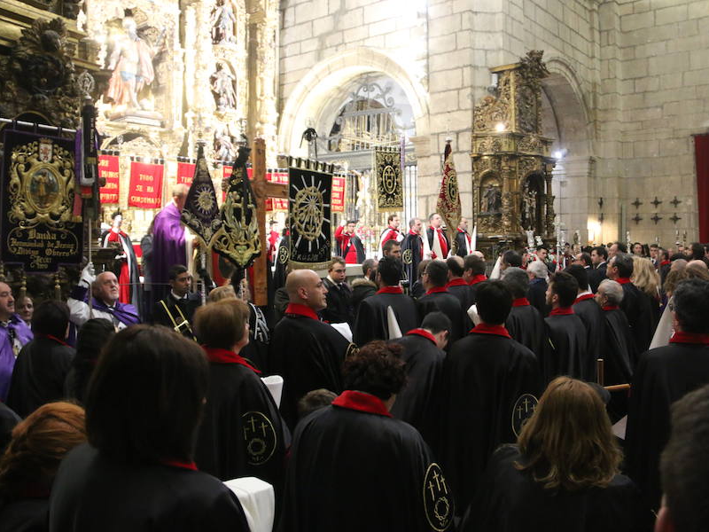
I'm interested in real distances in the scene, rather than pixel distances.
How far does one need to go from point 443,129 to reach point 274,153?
4081mm

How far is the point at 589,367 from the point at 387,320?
1513mm

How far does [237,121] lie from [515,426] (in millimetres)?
13283

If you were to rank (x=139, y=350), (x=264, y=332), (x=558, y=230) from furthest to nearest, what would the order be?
(x=558, y=230), (x=264, y=332), (x=139, y=350)

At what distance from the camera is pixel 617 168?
19140 mm

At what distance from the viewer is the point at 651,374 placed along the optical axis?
10.8 ft

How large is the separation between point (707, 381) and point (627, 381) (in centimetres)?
233

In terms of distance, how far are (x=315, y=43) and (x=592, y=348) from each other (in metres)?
13.8

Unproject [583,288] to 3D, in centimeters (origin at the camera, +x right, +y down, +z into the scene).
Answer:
(181, 18, 558)

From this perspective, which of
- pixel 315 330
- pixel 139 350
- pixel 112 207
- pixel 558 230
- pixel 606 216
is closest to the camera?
pixel 139 350

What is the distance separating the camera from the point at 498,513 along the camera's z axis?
2125mm

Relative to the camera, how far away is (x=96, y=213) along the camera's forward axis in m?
5.97

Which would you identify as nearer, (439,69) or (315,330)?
(315,330)

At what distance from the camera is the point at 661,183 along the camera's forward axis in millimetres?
18703

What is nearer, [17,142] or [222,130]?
[17,142]

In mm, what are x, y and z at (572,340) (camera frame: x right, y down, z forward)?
(1522, 518, 4941)

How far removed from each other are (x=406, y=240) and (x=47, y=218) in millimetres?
6348

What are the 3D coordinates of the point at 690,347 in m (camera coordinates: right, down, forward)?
(1.56, 0.37, 3.27)

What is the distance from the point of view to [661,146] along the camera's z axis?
18.6m

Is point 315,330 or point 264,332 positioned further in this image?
point 264,332

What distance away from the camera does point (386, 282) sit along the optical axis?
5.58 m

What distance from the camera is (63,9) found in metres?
6.81

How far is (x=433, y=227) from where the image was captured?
11.9 meters
